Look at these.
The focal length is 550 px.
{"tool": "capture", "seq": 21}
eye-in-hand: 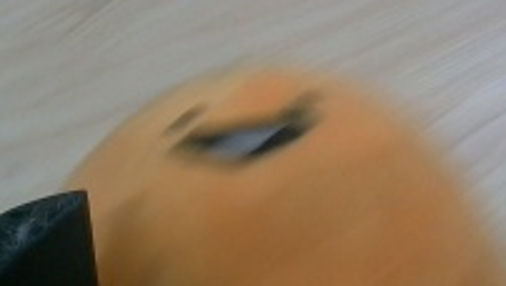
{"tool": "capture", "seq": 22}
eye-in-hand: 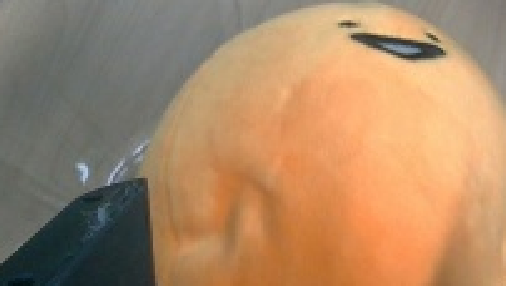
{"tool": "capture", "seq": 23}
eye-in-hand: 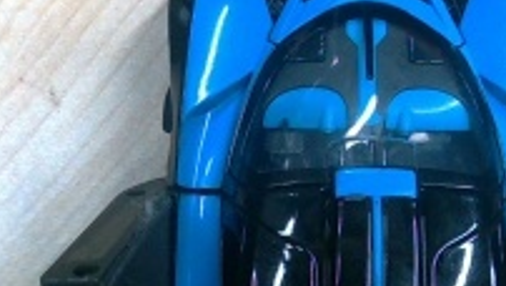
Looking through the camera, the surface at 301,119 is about three inches away.
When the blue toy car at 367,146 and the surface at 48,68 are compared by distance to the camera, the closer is the blue toy car at 367,146.
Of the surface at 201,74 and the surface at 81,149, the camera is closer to the surface at 201,74.
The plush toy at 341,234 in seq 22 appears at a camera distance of five inches.
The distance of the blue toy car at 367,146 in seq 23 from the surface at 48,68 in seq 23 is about three inches.
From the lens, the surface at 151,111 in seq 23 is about five inches away.
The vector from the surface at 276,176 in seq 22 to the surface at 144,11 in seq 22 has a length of seven inches.
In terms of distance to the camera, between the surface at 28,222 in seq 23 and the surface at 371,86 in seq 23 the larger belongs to the surface at 28,222 in seq 23.
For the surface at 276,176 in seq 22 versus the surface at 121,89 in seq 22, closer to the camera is the surface at 276,176 in seq 22.
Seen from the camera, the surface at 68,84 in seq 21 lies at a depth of eleven inches.
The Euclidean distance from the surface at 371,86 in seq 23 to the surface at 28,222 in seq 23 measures three inches.
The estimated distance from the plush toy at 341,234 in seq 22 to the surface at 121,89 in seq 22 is seven inches.
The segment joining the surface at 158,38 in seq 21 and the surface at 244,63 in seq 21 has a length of two inches.
